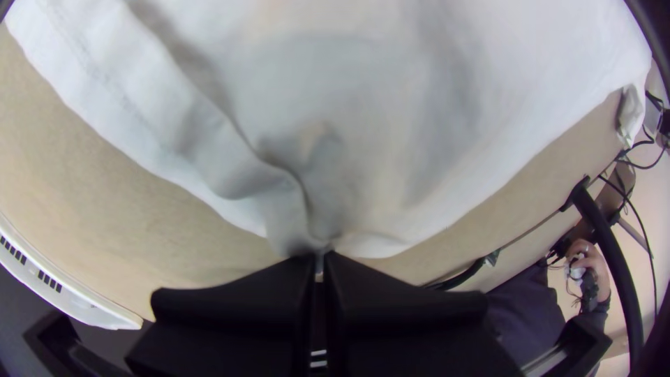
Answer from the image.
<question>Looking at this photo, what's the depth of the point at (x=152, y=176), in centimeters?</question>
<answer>Around 8.7 centimeters</answer>
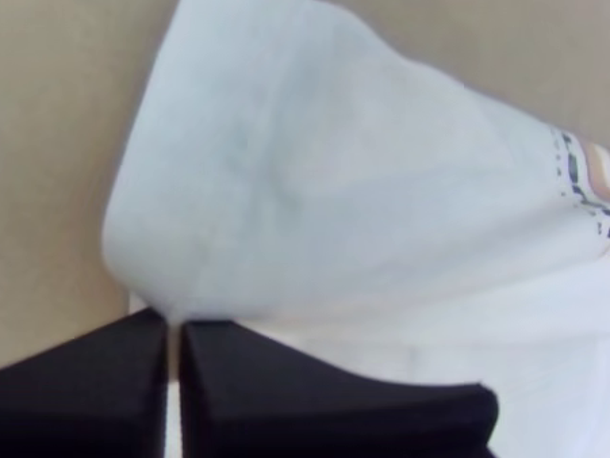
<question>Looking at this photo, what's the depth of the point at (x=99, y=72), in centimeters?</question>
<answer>Around 11.5 centimeters</answer>
